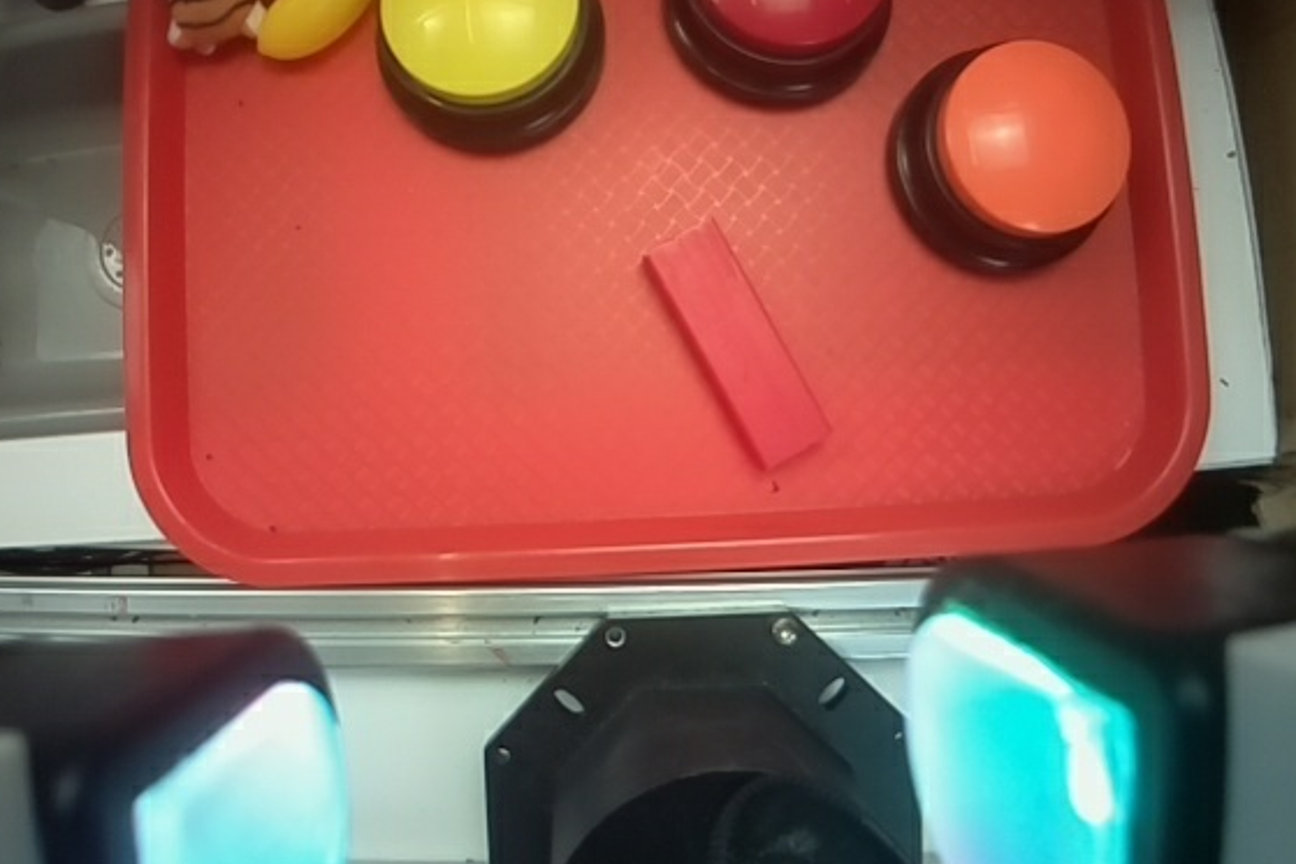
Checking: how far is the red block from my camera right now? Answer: About 27.7 centimetres.
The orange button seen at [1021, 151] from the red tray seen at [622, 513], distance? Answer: About 19.1 centimetres.
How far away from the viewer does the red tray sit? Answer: About 28.8 centimetres.
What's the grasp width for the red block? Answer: About 2.9 centimetres.
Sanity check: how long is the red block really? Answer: About 9.1 centimetres.
